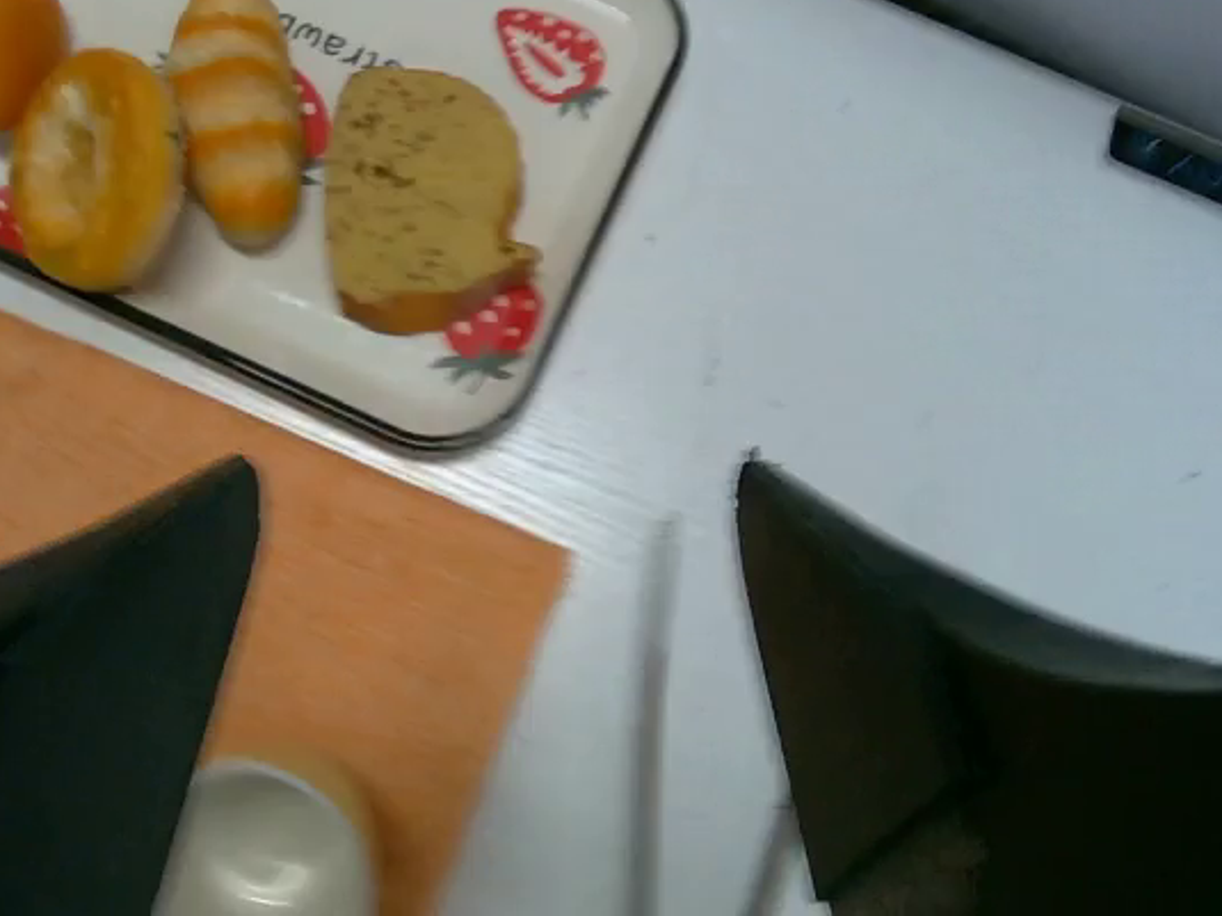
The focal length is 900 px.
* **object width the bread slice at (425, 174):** 8.2 centimetres
